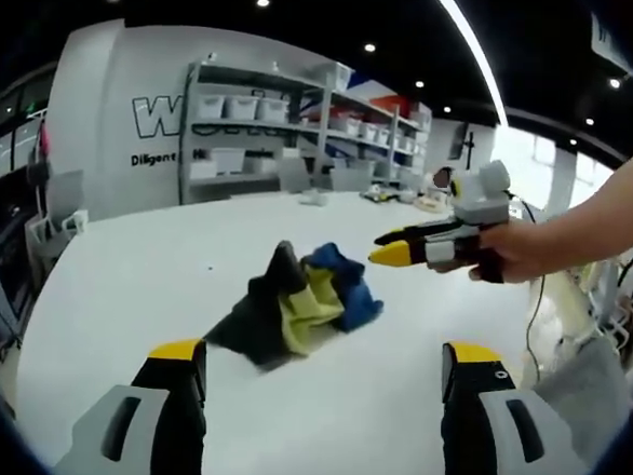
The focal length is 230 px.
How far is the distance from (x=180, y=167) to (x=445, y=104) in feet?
19.245

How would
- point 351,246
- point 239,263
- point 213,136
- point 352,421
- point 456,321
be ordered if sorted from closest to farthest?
point 352,421
point 456,321
point 239,263
point 351,246
point 213,136

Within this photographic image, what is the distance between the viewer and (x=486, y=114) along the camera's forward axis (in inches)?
153.56

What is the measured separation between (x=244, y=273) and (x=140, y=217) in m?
0.618

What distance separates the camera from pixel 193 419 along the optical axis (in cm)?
5.4

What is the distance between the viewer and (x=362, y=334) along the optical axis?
0.330 m

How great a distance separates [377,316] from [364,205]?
2.903 ft

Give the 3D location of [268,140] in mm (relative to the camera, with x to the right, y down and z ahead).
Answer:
(-621, -1242, 2725)

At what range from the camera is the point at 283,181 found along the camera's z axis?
2220mm

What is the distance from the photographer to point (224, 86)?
205.2cm

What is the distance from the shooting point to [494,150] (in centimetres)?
404.2

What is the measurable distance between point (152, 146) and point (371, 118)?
339.2cm

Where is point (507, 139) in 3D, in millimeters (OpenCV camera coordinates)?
(4552, -2401, 3698)

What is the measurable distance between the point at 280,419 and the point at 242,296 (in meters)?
0.238

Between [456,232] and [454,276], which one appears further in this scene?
[454,276]

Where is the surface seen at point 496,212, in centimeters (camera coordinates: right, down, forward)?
(20.6, -3.1, 20.3)

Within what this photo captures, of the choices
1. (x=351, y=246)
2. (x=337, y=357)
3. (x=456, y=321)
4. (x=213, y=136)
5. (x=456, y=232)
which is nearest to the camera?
(x=456, y=232)

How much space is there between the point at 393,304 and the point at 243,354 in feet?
0.927

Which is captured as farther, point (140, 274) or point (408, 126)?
point (408, 126)

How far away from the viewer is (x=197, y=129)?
6.844ft

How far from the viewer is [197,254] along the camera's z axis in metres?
0.507

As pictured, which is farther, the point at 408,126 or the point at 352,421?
the point at 408,126

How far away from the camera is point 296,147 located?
2.958m
